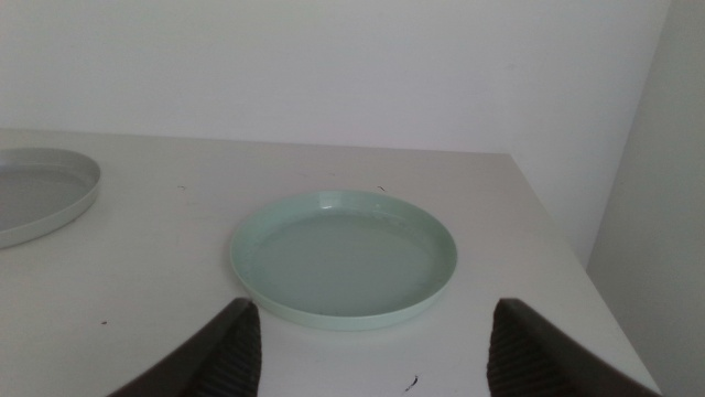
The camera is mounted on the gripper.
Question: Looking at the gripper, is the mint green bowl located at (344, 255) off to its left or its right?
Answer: left

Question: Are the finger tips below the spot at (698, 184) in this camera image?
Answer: yes

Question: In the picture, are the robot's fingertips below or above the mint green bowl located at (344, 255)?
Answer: below

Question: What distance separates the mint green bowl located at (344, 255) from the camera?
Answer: 16.9 in

